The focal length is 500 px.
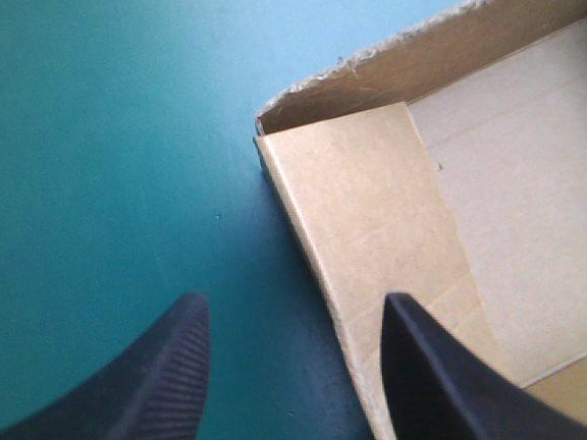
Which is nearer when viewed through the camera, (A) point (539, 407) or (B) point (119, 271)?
(A) point (539, 407)

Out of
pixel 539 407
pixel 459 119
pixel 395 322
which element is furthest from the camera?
pixel 459 119

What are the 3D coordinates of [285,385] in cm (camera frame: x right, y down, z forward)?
(-0.4, 9.5, 29.5)

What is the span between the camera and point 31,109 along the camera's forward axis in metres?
0.294

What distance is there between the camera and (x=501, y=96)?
29.4 cm

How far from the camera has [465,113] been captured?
0.293 meters

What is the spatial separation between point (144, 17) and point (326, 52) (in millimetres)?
110

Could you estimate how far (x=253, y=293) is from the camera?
0.969ft

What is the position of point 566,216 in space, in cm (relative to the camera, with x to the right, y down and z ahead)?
(15.9, -0.2, 29.7)

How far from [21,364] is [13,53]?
179mm

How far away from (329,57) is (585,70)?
0.151 metres

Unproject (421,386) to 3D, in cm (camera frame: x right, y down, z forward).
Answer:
(2.3, 2.9, 9.1)

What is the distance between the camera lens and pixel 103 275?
0.293 meters

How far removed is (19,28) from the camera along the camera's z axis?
0.293 meters

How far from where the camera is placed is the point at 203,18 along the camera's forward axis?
29.5 centimetres

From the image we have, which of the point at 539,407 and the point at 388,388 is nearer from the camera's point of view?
the point at 539,407

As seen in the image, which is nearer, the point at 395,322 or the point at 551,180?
the point at 395,322

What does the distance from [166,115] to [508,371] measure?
24.4 cm

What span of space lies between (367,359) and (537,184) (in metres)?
0.173

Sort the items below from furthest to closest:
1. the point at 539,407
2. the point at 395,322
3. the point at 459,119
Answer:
1. the point at 459,119
2. the point at 395,322
3. the point at 539,407

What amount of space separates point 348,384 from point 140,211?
15.6 cm

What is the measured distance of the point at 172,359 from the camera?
90mm

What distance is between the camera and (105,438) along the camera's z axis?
6.5 centimetres
